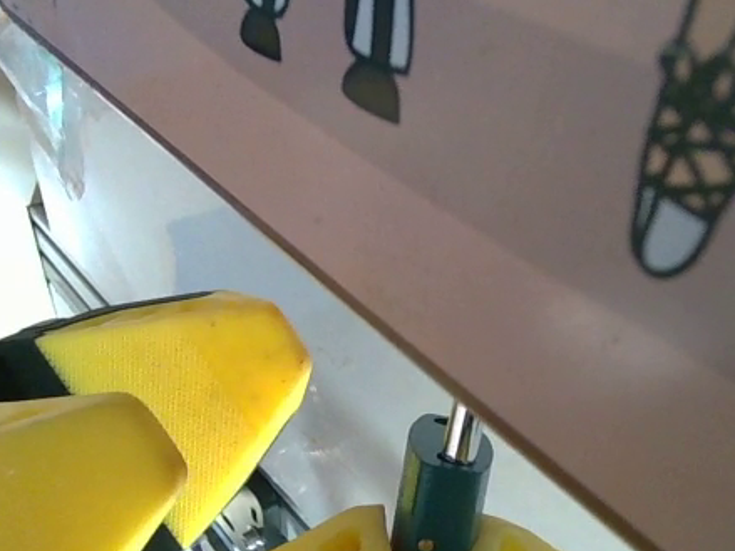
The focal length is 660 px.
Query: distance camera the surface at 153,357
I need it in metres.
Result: 0.133 metres
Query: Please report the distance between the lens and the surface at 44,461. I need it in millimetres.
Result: 80 millimetres
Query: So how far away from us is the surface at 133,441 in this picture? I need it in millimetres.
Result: 85 millimetres
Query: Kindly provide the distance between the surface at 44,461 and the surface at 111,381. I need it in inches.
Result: 2.3 inches
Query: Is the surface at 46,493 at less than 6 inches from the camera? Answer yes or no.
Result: Yes
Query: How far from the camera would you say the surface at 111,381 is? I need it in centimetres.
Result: 13.8 centimetres
